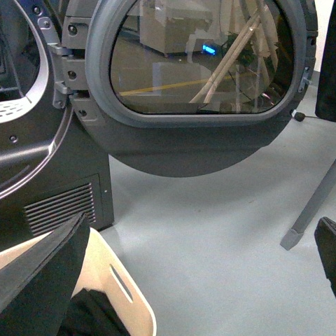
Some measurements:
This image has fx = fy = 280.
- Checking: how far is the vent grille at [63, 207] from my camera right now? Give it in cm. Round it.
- 67 centimetres.
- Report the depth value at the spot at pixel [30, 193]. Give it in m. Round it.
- 0.61 metres.
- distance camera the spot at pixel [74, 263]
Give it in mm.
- 89 millimetres.
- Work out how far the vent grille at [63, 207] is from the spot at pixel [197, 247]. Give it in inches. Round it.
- 14 inches.
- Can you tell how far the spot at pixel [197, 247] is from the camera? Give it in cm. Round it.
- 76 centimetres.
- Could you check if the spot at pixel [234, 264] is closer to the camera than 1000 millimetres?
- Yes.
